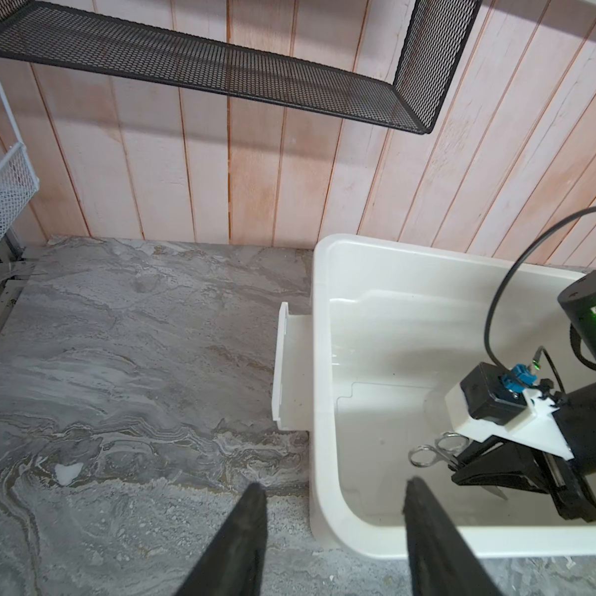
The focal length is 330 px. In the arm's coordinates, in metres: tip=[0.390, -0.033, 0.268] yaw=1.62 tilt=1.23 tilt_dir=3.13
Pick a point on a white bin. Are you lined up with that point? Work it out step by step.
White bin: at (392, 334)
Where the gripper would land, going straight down: below the picture
Error right in the picture ≈ 0.110 m
Error up in the picture ≈ 0.224 m
Picture right, in the arm's axes = (cos(yaw), sin(yaw)) = (cos(1.62), sin(1.62)) = (-0.049, 0.999)
Picture up, in the arm's axes = (-sin(yaw), cos(yaw)) = (-0.999, -0.049)
Move = error right · picture right + error up · picture up = 0.110 · (-0.049, 0.999) + 0.224 · (-0.999, -0.049) = (-0.229, 0.099) m
Target = tip + move = (0.390, -0.033) + (-0.229, 0.099) = (0.161, 0.066) m
Length of the move = √((-0.229)² + 0.099²) = 0.249 m
Lined up (within 0.02 m)? 0.249 ≥ 0.02, so no
